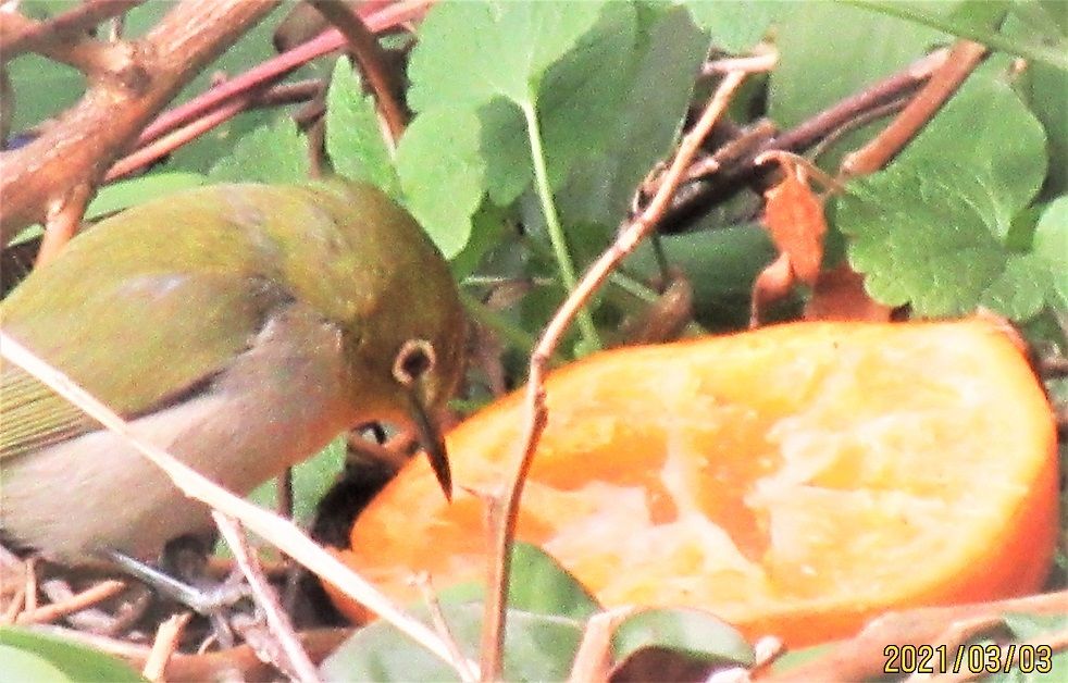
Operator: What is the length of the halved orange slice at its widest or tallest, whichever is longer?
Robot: 7.1 cm.
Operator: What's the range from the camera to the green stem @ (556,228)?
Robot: 21.8 cm.
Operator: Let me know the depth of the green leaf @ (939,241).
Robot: 20.0 cm.
